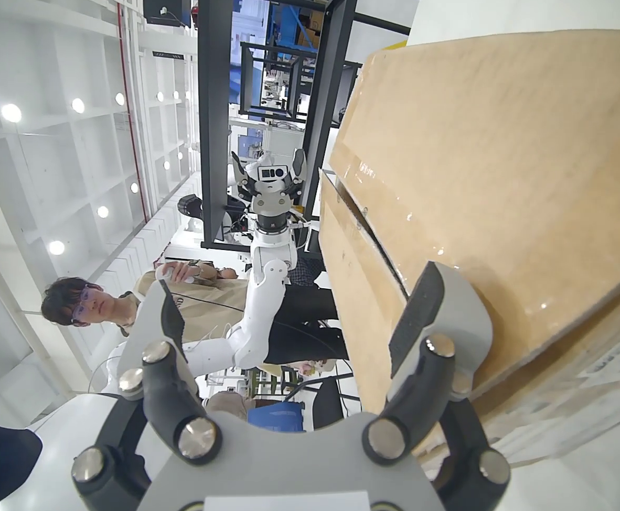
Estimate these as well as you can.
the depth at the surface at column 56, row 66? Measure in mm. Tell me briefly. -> Roughly 3065mm.
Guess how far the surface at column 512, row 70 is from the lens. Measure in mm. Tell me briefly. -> 92mm.
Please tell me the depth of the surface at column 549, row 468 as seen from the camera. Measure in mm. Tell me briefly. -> 196mm, roughly.
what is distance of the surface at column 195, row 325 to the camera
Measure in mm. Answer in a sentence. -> It's 785mm away.
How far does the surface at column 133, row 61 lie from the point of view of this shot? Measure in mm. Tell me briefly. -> Depth: 3938mm.
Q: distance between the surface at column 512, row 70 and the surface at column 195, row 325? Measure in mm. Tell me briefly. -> Roughly 870mm in a straight line.
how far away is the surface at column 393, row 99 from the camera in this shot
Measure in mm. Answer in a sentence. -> That's 177mm.
